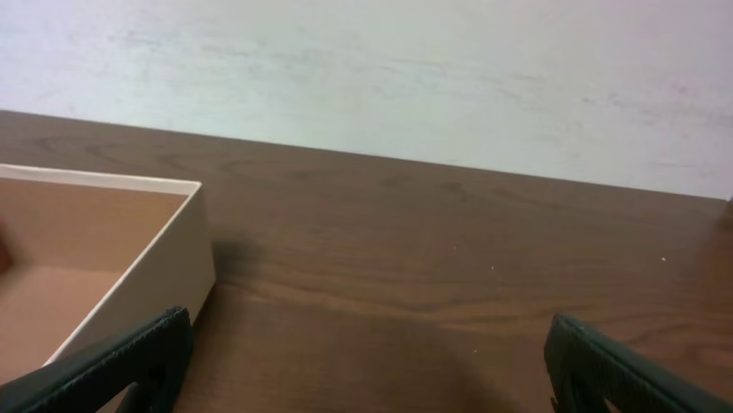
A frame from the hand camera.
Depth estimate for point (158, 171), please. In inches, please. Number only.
20.1
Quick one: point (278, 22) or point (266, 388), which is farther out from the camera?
point (278, 22)
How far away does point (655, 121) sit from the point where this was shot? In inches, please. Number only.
21.7
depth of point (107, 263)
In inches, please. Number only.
13.1
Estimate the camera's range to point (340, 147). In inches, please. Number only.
24.3
